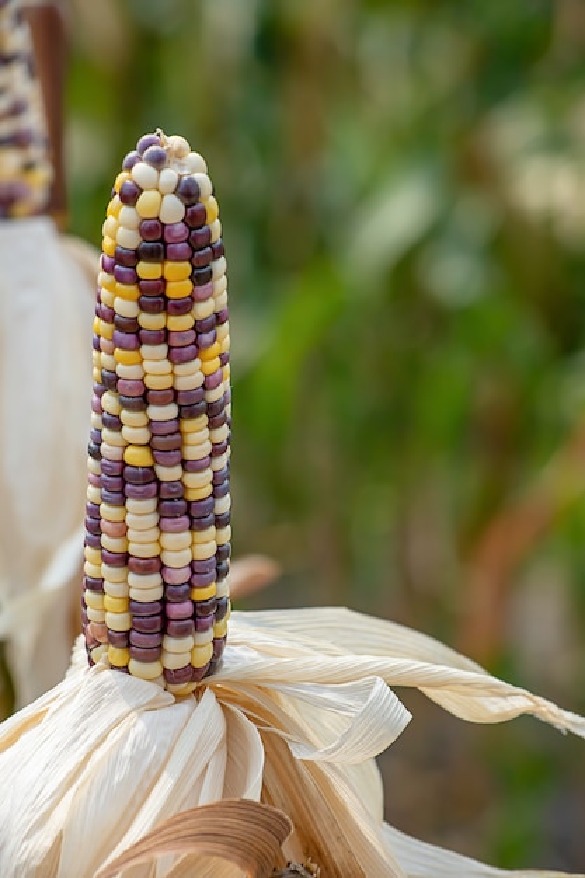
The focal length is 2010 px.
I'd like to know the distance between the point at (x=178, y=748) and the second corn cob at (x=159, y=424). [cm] 9.0 centimetres
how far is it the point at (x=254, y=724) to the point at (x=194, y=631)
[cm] 3.7 centimetres
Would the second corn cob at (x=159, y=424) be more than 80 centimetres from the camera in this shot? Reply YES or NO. NO
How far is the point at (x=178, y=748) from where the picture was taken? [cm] 55.5 centimetres
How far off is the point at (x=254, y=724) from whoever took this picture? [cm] 58.0 centimetres
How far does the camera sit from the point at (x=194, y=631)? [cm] 56.4 centimetres
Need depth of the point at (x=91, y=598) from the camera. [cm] 56.7 centimetres
